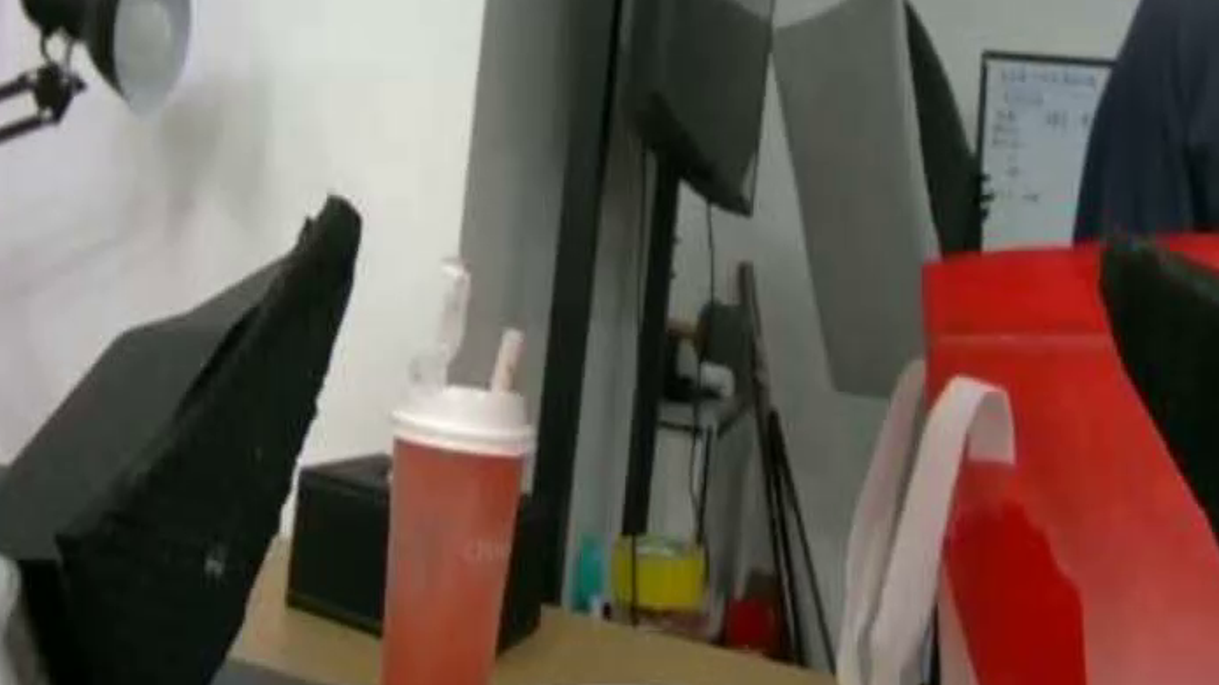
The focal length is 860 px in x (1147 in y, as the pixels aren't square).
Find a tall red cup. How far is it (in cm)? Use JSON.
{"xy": [462, 438], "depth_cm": 48.9}
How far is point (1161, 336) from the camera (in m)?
0.11
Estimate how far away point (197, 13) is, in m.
1.00
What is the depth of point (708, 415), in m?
2.06
